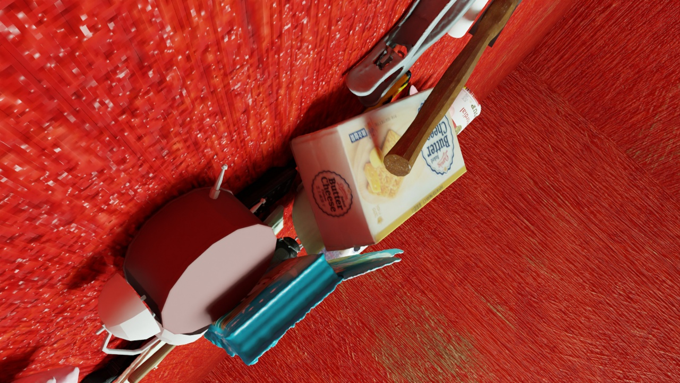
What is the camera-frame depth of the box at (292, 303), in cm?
45.8
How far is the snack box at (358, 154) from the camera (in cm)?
47.7
